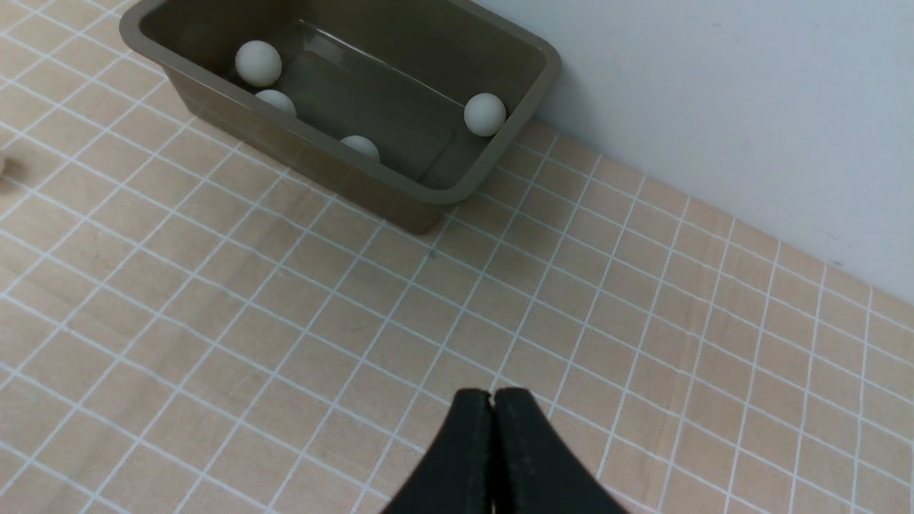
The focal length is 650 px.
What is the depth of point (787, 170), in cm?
58.0
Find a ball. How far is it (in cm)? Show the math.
Position in the image: (483, 113)
Edge pixels: (469, 129), (499, 99)
Size in the image = sqrt((499 - 469)^2 + (129 - 99)^2) = 42 px
Real size: about 3.8 cm
Depth = focal length * real size / size in the image = 650 * 3.8 / 42 = 58.8 cm
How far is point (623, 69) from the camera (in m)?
0.577
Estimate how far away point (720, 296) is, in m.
0.579
